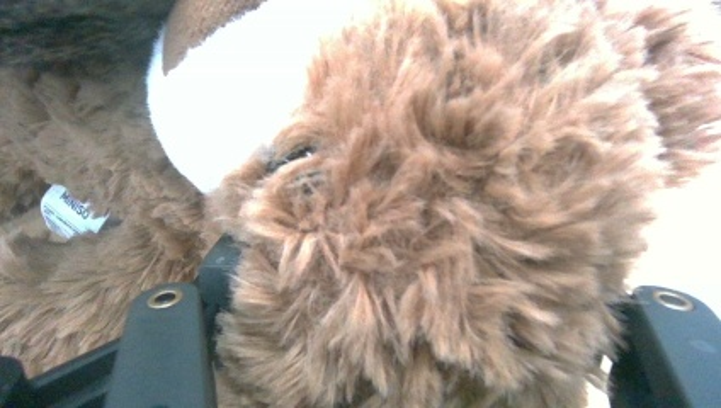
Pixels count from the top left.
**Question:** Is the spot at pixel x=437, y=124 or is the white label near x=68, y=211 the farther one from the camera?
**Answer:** The white label near x=68, y=211.

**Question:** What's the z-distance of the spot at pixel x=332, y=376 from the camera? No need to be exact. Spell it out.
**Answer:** Six centimetres.

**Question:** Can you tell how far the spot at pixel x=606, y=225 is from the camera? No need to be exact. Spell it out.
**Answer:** Six centimetres.

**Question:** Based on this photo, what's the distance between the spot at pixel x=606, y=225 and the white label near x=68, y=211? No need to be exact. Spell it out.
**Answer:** Seventeen centimetres.

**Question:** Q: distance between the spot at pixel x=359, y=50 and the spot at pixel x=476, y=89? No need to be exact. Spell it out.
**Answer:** Two centimetres.

